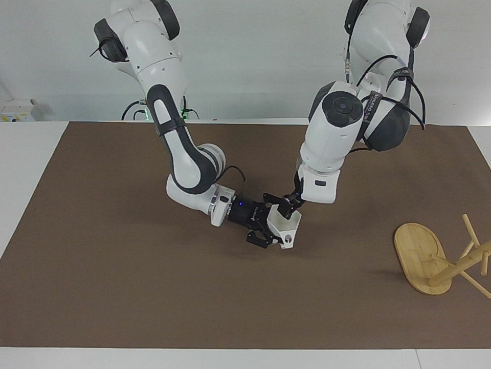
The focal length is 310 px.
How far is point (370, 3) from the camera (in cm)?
69.0
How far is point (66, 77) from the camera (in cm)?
175.2
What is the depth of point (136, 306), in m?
0.836
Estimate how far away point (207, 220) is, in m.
0.989
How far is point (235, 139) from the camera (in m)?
1.197
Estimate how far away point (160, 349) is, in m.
0.777
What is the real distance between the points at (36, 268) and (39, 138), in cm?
53.5
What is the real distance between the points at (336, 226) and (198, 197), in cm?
45.1
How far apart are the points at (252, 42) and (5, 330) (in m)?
1.503
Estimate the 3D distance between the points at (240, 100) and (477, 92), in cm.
146.5
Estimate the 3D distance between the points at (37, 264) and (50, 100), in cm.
134.9
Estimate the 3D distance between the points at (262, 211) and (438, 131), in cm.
85.4
